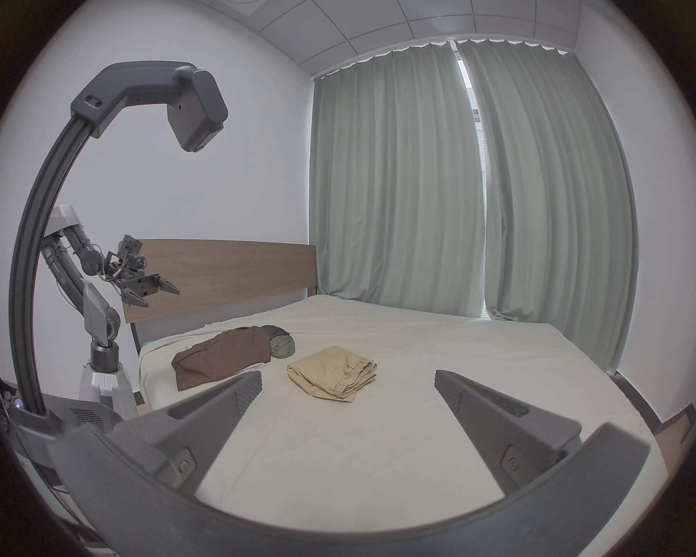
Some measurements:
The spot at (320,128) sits 5.1 ft from the camera.
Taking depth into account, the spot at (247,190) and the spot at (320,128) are 3.5 ft apart.
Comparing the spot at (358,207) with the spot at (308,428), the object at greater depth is the spot at (358,207).
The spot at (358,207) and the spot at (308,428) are 5.0 ft apart.
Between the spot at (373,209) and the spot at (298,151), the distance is 3.1 ft.
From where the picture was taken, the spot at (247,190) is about 3.9 ft away.
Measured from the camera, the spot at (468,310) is 4.0 ft away.
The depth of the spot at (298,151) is 5.1 ft.
